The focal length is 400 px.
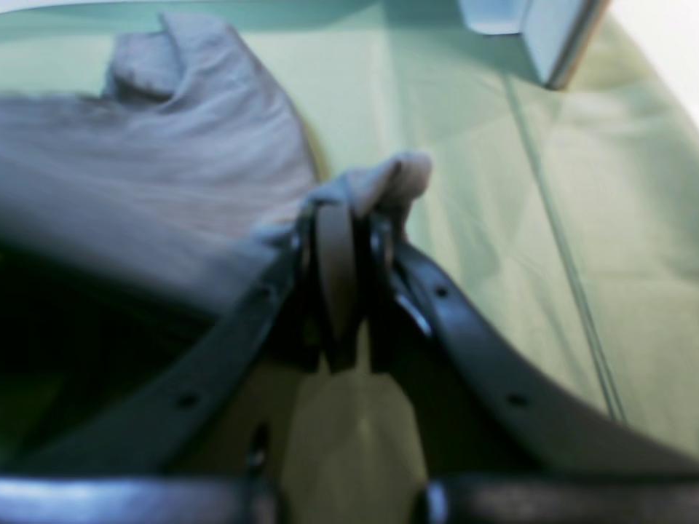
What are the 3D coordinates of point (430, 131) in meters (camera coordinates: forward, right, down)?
(0.397, 0.081, -0.130)

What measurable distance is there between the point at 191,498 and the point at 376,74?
0.465 meters

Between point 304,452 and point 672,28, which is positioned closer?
point 304,452

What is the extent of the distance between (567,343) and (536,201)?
0.130 m

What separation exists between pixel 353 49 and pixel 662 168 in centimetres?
34.1

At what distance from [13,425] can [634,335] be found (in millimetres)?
425

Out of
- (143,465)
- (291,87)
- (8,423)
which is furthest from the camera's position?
(291,87)

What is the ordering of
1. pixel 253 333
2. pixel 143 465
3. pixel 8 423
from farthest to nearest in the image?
pixel 8 423 > pixel 253 333 > pixel 143 465

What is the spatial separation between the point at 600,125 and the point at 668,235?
129 mm

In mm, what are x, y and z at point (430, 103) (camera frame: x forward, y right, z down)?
(417, 85, -166)

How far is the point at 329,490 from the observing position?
0.804 ft

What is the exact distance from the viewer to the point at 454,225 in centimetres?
34.4

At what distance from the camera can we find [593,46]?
1.444 feet

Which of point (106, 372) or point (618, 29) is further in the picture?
point (618, 29)

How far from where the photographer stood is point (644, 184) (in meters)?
0.352

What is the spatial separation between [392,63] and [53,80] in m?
0.372

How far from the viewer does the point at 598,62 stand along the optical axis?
1.399 ft

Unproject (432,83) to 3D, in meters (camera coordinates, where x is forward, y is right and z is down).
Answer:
(0.432, 0.090, -0.194)

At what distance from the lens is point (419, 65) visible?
0.448 metres

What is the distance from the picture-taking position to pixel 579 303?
0.307 meters

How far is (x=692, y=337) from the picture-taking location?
0.956 ft

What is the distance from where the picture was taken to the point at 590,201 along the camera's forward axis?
349 mm

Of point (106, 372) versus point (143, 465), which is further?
point (106, 372)
